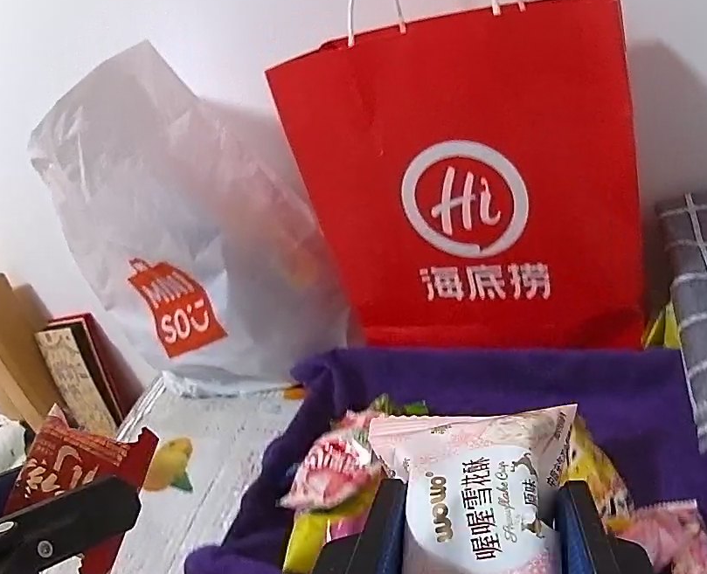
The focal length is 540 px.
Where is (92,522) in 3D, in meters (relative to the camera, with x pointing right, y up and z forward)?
(-0.084, -0.066, 0.140)

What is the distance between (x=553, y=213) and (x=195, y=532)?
13.97 inches

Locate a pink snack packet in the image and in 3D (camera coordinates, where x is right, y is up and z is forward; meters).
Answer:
(481, 549), at (0.023, -0.050, 0.092)

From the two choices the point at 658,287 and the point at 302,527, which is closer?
the point at 302,527

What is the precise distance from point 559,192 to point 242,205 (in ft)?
0.796

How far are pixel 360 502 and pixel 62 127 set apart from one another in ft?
1.089

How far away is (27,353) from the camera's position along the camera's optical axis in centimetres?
86.3

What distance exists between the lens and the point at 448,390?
16.07 inches

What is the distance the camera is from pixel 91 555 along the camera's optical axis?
144 mm

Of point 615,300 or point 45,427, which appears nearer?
point 45,427

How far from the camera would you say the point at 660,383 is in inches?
12.81

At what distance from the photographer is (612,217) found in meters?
0.312

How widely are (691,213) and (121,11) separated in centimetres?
61.5

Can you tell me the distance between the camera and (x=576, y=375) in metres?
0.358

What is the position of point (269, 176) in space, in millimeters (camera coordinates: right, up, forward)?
(-75, 96, 461)

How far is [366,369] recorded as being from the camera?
1.445 feet

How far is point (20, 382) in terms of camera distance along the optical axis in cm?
84.4

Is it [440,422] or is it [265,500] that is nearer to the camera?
[440,422]
